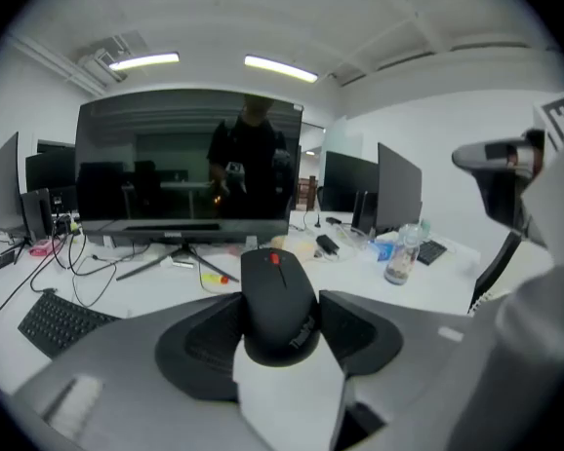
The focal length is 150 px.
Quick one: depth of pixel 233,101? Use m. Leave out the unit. 0.261
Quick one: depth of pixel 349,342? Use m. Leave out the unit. 0.060
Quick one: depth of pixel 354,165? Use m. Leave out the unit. 0.837
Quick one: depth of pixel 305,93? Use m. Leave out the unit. 2.351
